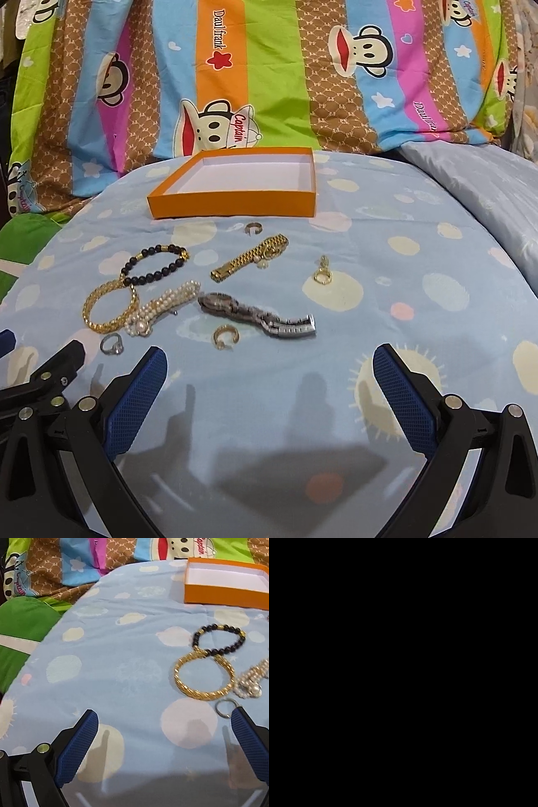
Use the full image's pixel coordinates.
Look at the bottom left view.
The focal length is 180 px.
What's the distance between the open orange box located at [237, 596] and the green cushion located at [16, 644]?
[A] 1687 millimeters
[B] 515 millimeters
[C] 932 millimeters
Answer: [B] 515 millimeters
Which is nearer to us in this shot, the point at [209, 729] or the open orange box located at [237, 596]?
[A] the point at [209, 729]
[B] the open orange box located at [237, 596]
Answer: [A] the point at [209, 729]
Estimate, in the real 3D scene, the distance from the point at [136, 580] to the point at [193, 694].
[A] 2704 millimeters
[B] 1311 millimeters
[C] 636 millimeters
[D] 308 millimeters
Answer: [D] 308 millimeters
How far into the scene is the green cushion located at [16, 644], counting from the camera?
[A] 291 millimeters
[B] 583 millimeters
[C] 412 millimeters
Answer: [C] 412 millimeters
